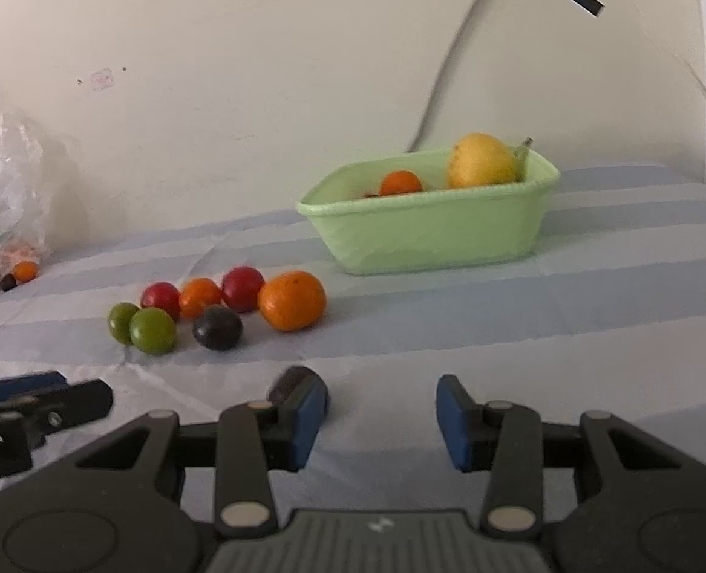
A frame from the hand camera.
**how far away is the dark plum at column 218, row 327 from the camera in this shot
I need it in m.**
I'd estimate 0.240 m.

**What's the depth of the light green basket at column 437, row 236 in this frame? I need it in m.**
Roughly 0.267 m from the viewpoint.

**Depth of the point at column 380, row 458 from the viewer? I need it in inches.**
6.3 in from the camera.

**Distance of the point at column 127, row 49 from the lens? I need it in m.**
It's about 0.444 m away.

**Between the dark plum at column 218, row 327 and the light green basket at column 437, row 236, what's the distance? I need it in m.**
Just about 0.138 m.

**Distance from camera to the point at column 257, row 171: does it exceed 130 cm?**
no

